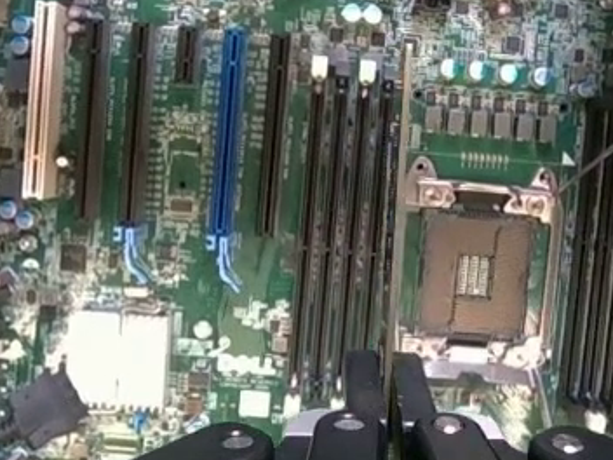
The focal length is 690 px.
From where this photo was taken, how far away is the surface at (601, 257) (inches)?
about 12.1 in

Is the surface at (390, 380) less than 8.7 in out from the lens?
yes

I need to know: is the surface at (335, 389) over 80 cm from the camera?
no

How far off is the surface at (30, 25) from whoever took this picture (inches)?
about 11.5 in

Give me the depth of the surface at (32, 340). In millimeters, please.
about 318 mm

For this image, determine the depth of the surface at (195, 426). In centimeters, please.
about 32.0 cm

